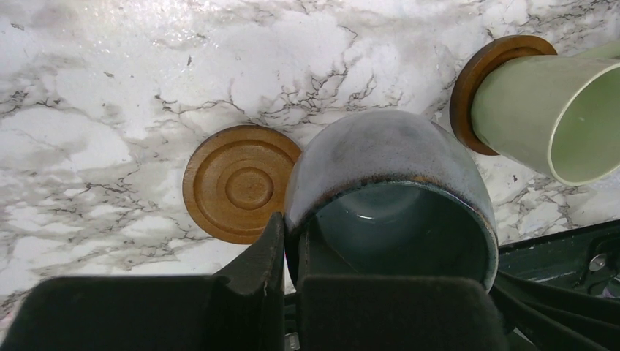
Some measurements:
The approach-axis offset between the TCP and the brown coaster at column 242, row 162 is 96 millimeters.
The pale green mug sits 186 millimeters from the gripper's fingertips.
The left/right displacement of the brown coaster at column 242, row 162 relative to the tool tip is 50 millimeters left.
